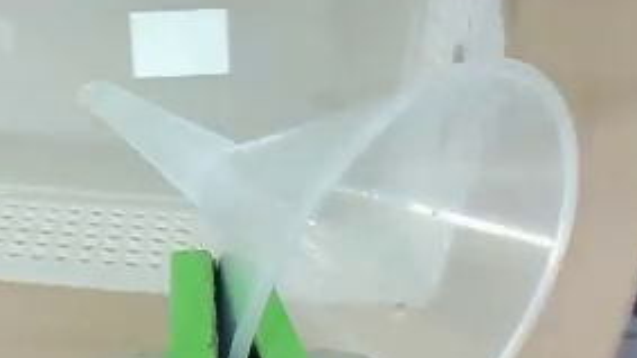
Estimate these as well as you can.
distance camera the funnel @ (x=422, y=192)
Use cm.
approximately 18.1 cm
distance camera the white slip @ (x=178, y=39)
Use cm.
approximately 42.9 cm
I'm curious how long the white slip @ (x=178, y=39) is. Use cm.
approximately 5.1 cm
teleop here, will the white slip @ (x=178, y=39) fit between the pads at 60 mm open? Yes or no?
yes
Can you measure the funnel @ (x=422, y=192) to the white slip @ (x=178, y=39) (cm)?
approximately 26.2 cm
